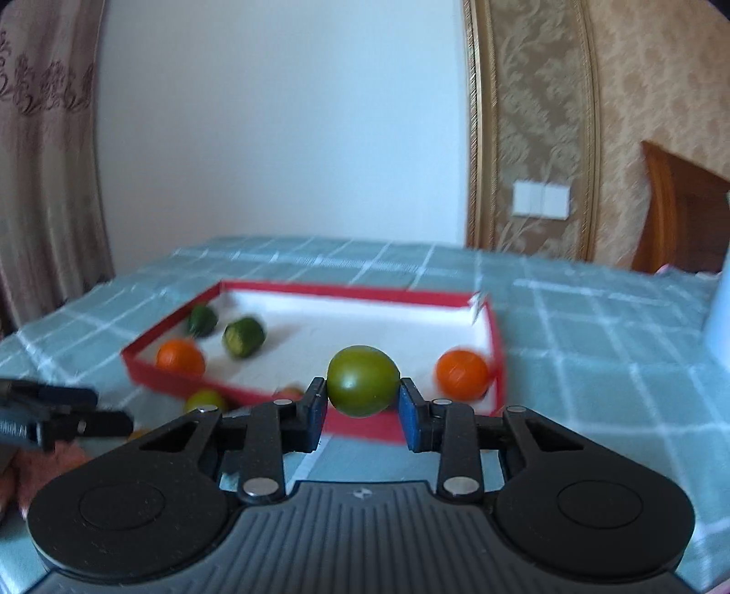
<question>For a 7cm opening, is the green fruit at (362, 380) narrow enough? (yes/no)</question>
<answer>yes</answer>
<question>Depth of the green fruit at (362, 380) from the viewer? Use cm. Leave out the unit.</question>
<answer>13.0</answer>
